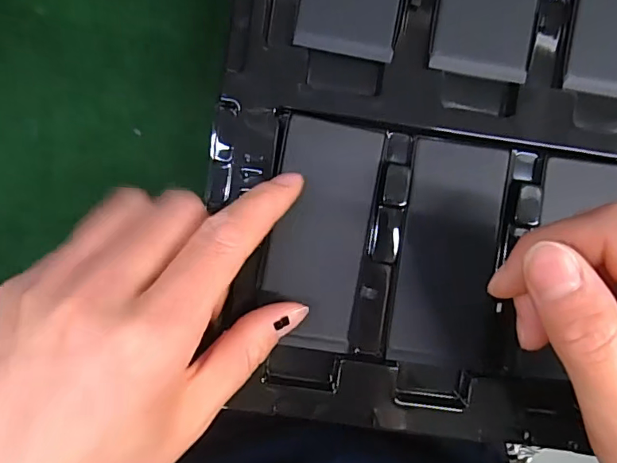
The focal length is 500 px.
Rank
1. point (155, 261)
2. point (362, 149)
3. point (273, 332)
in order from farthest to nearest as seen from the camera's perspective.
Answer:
point (362, 149)
point (273, 332)
point (155, 261)

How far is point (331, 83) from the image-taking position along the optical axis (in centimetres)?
21.6

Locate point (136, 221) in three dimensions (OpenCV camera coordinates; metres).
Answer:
(-0.060, -0.003, 0.176)

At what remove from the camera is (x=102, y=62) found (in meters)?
0.268

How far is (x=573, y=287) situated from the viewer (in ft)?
0.460

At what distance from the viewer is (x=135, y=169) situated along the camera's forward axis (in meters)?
0.274

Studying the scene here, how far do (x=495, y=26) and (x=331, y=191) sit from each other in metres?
0.101

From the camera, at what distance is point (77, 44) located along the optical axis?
26.7 centimetres

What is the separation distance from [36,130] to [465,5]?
0.223m

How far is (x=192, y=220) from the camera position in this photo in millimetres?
175

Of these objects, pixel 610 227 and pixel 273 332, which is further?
pixel 273 332

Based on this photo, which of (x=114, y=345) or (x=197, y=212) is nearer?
(x=114, y=345)

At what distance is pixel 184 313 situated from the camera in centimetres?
15.7

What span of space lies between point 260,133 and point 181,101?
0.081 m

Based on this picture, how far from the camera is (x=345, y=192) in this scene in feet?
0.723

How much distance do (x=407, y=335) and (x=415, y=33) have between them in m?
0.133

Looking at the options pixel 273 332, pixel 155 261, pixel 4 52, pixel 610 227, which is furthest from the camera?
pixel 4 52

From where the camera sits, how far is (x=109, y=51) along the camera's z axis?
268 mm

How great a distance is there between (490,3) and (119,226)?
7.06 inches

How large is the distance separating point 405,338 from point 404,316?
10 mm

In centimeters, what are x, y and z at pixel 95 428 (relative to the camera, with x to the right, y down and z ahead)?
(-6.4, 6.0, 15.2)

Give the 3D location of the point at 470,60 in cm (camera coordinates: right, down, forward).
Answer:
(7.0, -7.4, 21.5)

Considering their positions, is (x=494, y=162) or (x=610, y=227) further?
(x=494, y=162)
